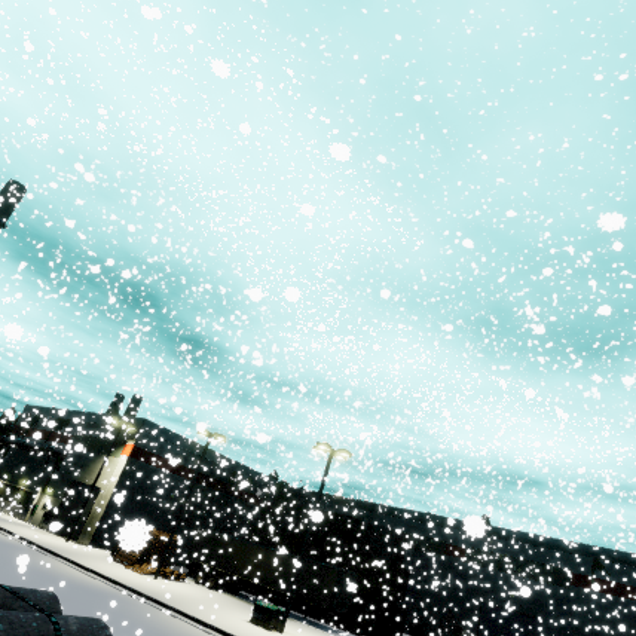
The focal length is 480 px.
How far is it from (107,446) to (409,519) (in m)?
29.9

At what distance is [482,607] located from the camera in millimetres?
38893

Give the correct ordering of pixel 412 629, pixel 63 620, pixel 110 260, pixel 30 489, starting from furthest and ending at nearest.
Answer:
pixel 30 489 > pixel 412 629 > pixel 110 260 > pixel 63 620

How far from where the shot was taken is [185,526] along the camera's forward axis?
44710 mm

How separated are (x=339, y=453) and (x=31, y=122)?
21.7 meters

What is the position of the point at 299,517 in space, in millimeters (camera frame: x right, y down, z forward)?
(-1591, 18122, 41073)

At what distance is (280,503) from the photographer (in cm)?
5527

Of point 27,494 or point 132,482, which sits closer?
point 132,482

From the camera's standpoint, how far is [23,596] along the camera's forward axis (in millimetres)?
4014

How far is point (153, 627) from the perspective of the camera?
1822 centimetres

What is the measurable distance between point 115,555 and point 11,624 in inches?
1459

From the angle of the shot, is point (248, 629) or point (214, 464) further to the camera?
point (214, 464)

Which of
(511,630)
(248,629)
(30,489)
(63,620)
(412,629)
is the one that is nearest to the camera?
(63,620)

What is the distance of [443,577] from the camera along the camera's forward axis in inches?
1642

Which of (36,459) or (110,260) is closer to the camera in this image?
(110,260)

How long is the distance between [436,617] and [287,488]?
878 inches

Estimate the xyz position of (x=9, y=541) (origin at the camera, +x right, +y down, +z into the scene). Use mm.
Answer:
(-19602, 14499, 30203)

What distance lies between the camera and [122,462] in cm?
4053

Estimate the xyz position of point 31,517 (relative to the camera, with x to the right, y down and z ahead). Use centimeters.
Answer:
(-2632, 1880, 4383)

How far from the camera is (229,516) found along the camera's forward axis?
49140 mm

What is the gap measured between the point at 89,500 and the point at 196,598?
1902cm

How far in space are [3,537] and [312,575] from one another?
20.9 meters

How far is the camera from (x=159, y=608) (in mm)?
21992
